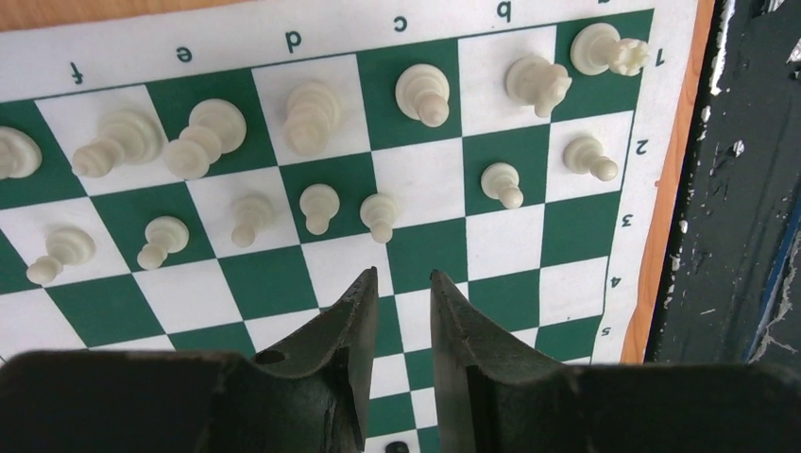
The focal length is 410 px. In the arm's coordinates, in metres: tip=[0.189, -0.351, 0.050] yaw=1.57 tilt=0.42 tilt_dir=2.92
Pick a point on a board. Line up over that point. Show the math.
Board: pixel (540, 260)
Going straight down, the gripper lands at: (396, 230)
Offset right in the picture ≈ 0.072 m
Offset up in the picture ≈ -0.021 m
Picture right, in the arm's axes = (cos(yaw), sin(yaw)) = (cos(1.57), sin(1.57)) = (0.001, 1.000)
Picture up, in the arm's axes = (-sin(yaw), cos(yaw)) = (-1.000, 0.001)
Move = offset right * picture right + offset up * picture up = 0.072 * (0.001, 1.000) + (-0.021) * (-1.000, 0.001) = (0.021, 0.072) m
Goal = tip + move = (0.189, -0.351) + (0.021, 0.072) = (0.210, -0.279) m
Distance to move = sqrt(0.021^2 + 0.072^2) = 0.075 m
Lined up before moving (within 0.02 m)? 0.075 >= 0.02, so no
